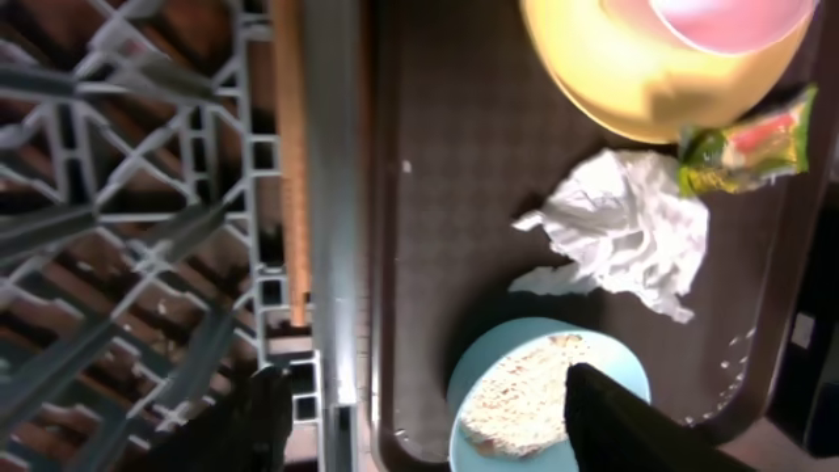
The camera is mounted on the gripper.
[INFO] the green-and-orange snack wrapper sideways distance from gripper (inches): right by 7.7
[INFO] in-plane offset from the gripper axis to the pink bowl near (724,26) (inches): right by 6.1 / up by 2.9
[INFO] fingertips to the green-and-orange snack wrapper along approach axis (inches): 7.3
